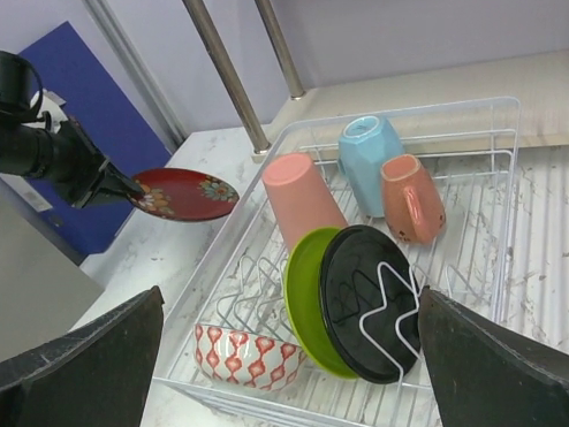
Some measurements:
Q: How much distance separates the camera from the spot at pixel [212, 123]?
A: 102.5 cm
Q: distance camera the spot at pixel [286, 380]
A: 39.0 cm
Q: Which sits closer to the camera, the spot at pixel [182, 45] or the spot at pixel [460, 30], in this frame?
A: the spot at pixel [460, 30]
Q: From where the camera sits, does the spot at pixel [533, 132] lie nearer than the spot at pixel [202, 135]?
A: yes
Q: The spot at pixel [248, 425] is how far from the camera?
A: 45.6 cm
